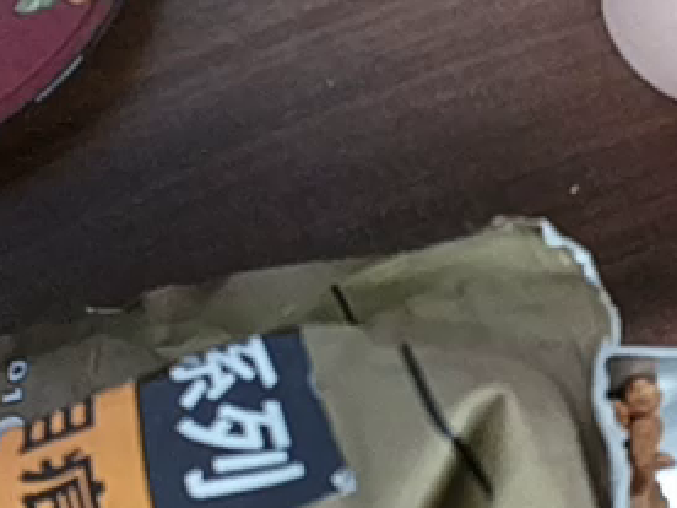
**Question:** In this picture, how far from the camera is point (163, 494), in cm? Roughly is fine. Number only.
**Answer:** 7

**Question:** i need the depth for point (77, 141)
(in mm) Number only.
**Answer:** 277

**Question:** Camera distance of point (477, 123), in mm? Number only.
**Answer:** 274

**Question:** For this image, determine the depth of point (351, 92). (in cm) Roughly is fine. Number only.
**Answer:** 28

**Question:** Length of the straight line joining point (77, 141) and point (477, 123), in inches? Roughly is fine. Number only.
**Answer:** 5

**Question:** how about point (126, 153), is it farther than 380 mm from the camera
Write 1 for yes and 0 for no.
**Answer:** 0

